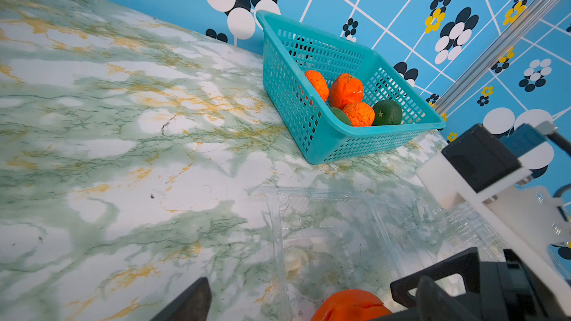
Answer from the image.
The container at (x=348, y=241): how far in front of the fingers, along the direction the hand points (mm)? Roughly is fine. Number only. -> 151
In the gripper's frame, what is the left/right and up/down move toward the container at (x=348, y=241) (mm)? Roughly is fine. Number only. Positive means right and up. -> 53, -122
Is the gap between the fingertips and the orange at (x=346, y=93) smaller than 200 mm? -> no
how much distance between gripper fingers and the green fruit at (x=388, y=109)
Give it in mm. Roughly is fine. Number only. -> 449
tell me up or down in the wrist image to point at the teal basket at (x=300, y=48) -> up
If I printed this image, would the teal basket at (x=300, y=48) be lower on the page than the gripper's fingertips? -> no
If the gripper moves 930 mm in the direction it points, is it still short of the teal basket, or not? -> no
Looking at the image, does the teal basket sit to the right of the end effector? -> no
